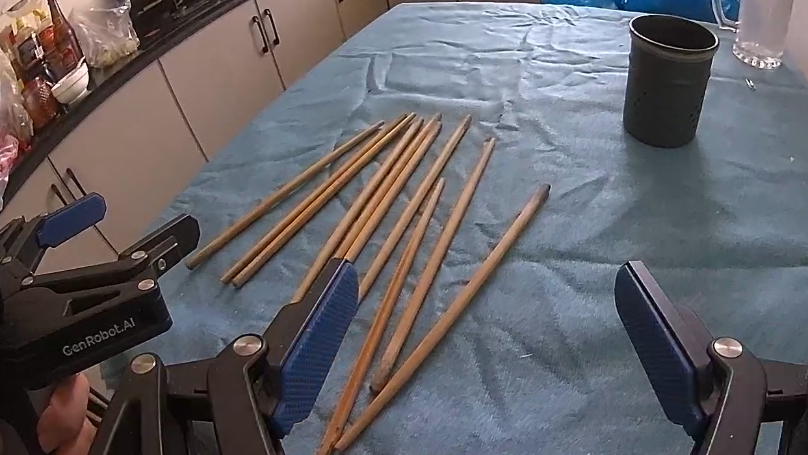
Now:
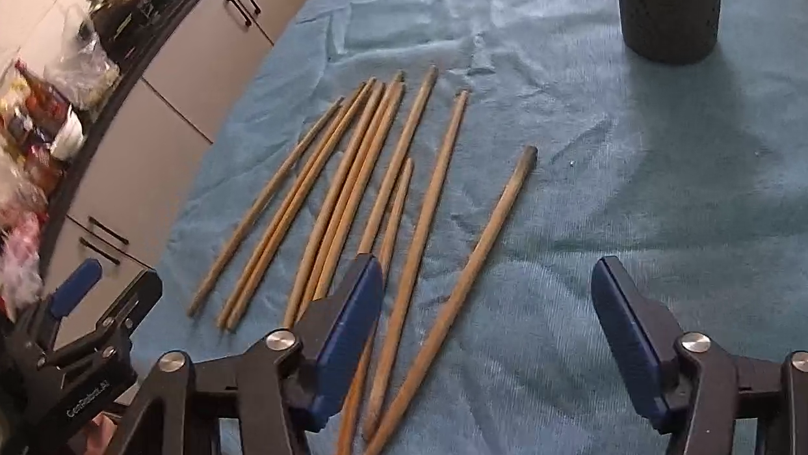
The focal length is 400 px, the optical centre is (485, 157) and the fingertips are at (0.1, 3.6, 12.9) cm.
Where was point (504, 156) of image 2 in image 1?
[522, 188]
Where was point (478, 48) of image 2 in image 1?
[506, 110]
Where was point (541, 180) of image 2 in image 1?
[551, 209]
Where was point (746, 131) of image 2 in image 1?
[711, 198]
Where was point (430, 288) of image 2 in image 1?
[451, 273]
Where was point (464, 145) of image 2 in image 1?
[489, 177]
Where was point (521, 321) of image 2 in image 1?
[529, 304]
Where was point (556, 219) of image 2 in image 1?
[561, 236]
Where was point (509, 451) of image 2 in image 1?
[513, 407]
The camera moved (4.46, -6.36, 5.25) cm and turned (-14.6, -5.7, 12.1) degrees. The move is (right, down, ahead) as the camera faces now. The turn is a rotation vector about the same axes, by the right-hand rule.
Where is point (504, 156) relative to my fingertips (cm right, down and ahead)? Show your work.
In image 1: (522, 188)
Lens distortion: small
Without the rotation = (522, 188) rotated by (14.6, 5.7, -12.1) degrees = (558, 73)
Parallax in y = 73 − 156 = -83 px
Pixels from centre = 73 − 157 = -84 px
Depth = (focal length × move down − pixels from centre × move ahead) ÷ parallax = (400 × (-6.36) − (-84) × 5.25) ÷ (-83) = (-2544 − (-441)) ÷ (-83) = -2103 ÷ (-83) = 25.3 cm
Right of the camera = (x − centre x) × depth ÷ focal length = (504 − 485) × 25.3 ÷ 400 = 1.2 cm
Down from the camera = (y − centre y) × depth ÷ focal length = (156 − 157) × 25.3 ÷ 400 = -0.1 cm
From the fingertips = (right, down, depth) − fingertips = (1.2, -0.1, 25.3) − (0.1, 3.6, 12.9) = (1.1, -3.7, 12.4) cm
Would the fingertips close on that exact spot? no
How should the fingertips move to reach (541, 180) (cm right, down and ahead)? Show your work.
In image 1: (551, 209)
Lens distortion: small
Without the rotation = (551, 209) rotated by (14.6, 5.7, -12.1) degrees = (592, 87)
Parallax in y = 87 − 180 = -93 px
Pixels from centre = 87 − 157 = -70 px
Depth = (focal length × move down − pixels from centre × move ahead) ÷ parallax = (400 × (-6.36) − (-70) × 5.25) ÷ (-93) = (-2544 − (-367.5)) ÷ (-93) = -2176.5 ÷ (-93) = 23.4 cm
Right of the camera = (x − centre x) × depth ÷ focal length = (541 − 485) × 23.4 ÷ 400 = 3.3 cm
Down from the camera = (y − centre y) × depth ÷ focal length = (180 − 157) × 23.4 ÷ 400 = 1.3 cm
From the fingertips = (right, down, depth) − fingertips = (3.3, 1.3, 23.4) − (0.1, 3.6, 12.9) = (3.2, -2.3, 10.5) cm
Would the fingertips close on that exact spot? no
